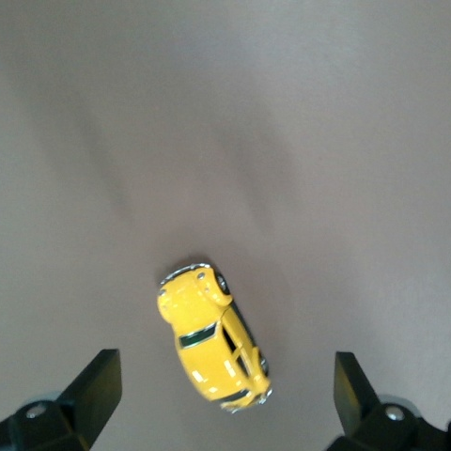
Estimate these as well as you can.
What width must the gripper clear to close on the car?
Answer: 4.9cm
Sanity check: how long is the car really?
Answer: 10.5cm
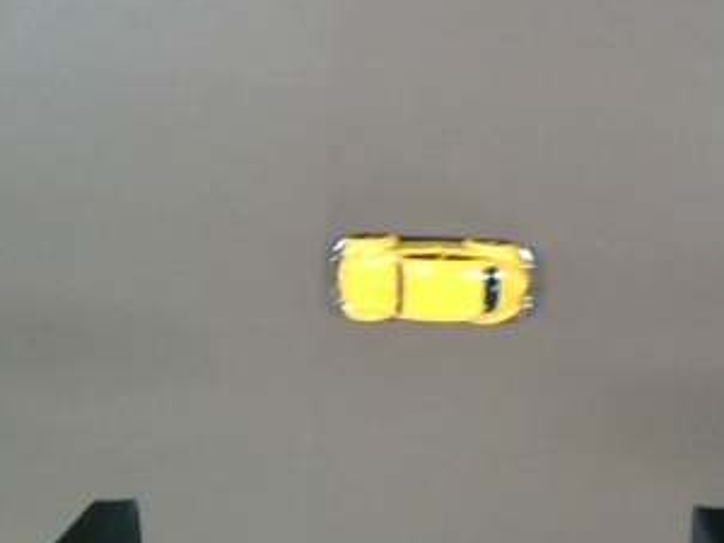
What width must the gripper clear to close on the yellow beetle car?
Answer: 4.4cm
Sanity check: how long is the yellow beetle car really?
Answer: 11.1cm
